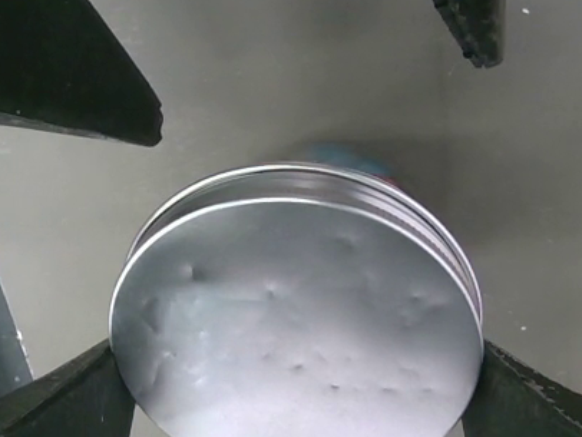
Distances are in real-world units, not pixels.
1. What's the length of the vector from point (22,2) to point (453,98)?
0.135m
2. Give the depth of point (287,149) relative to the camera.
0.208m
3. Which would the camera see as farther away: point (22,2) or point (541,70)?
point (541,70)
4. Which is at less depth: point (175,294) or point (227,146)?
point (175,294)
